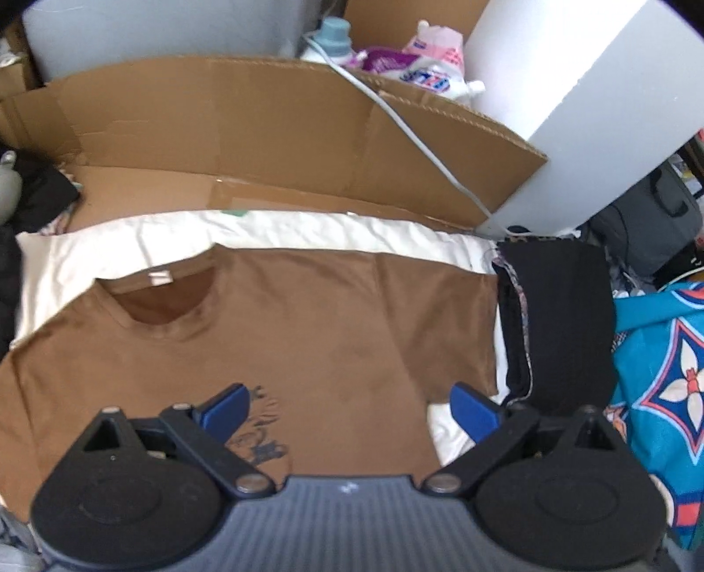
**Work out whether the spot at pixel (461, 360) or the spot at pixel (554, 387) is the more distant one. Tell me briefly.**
The spot at pixel (461, 360) lies farther out.

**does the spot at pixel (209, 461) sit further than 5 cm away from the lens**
yes

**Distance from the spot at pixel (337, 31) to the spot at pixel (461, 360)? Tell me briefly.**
48.7 cm

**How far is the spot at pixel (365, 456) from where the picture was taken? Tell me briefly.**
About 35.7 cm from the camera.

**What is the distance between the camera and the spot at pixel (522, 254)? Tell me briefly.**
The camera is 41.1 cm from the spot at pixel (522, 254).

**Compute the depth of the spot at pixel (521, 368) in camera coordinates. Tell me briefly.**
About 37.3 cm.

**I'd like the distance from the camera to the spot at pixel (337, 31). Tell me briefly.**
I'd say 32.3 cm.

